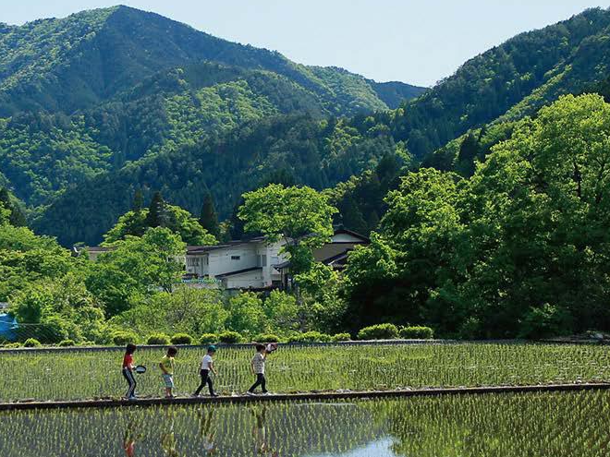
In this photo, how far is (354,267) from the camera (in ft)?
172

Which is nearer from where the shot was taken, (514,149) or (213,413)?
(213,413)

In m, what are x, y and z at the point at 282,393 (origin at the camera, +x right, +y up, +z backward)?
(-0.60, -4.21, -27.23)

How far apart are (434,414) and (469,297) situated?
22.0 metres

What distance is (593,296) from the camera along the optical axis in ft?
146

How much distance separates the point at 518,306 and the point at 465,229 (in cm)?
437

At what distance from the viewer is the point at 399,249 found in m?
52.1

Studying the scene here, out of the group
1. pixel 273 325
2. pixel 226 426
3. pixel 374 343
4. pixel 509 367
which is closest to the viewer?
pixel 226 426

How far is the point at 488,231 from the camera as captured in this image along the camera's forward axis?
154ft

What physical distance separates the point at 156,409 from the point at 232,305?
29.4m

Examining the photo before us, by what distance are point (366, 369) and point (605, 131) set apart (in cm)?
1846

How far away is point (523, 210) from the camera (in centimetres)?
4640

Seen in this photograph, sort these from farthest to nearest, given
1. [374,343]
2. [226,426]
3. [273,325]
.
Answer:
1. [273,325]
2. [374,343]
3. [226,426]

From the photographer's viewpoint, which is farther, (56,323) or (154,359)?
(56,323)

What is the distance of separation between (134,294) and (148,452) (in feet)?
131

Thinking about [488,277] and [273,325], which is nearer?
[488,277]

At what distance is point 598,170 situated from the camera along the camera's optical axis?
4554cm

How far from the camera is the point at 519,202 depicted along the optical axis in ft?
153

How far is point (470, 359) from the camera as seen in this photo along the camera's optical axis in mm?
35716

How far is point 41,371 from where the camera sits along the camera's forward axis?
33511 mm

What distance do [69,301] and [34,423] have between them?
25.6 meters

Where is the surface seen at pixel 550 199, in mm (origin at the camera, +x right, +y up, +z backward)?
(10326, 1241, -45949)

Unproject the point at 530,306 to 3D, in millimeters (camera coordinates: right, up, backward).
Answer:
(9391, -3220, -45573)
